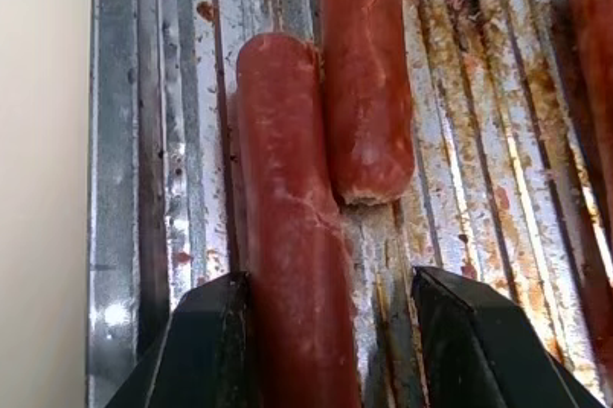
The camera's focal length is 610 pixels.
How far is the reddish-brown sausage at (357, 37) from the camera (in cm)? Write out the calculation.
Actual span ~ 1.5 cm
Endpoints: (323, 39), (403, 35)
Apparent span = sqrt((403 - 323)**2 + (39 - 35)**2) = 80 px
Distance = focal length * actual span / apparent span = 610 * 1.5 / 80 = 11.4 cm
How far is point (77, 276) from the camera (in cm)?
11.0
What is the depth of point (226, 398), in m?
0.07
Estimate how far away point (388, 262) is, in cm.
10.8
